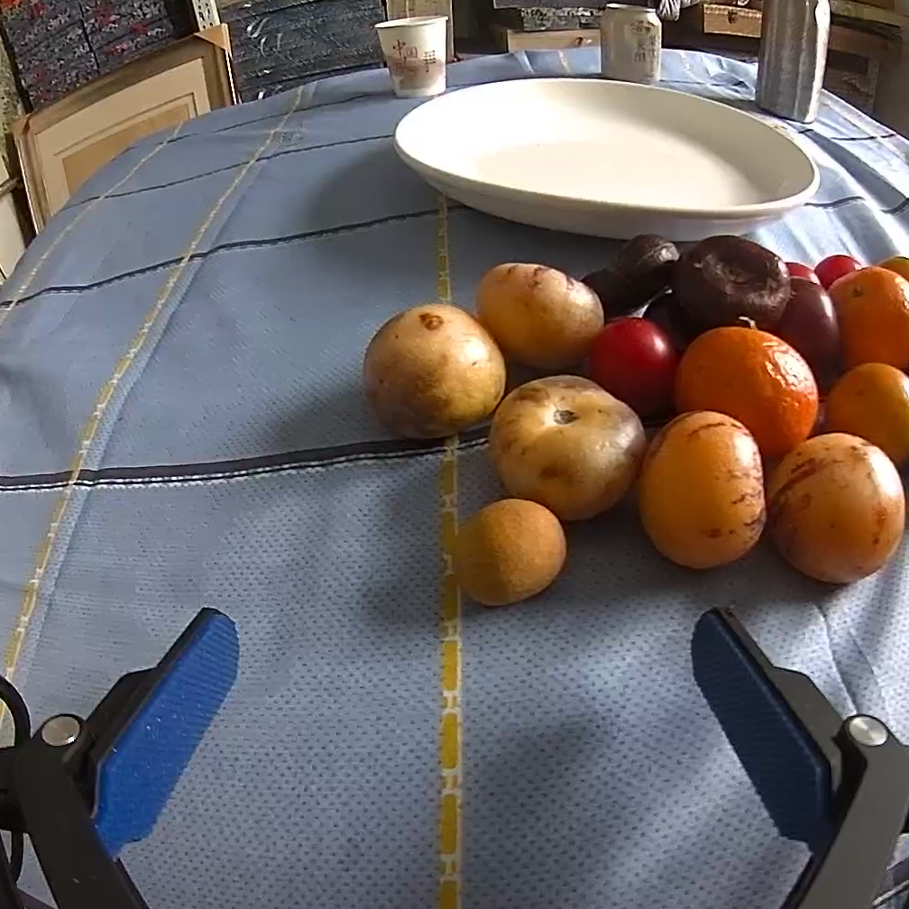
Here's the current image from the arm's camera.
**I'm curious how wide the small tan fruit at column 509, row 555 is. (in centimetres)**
2.8

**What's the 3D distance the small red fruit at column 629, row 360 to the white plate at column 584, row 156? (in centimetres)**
22.2

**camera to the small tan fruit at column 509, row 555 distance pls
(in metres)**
0.130

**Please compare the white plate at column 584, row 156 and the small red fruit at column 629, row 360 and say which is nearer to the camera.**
small red fruit

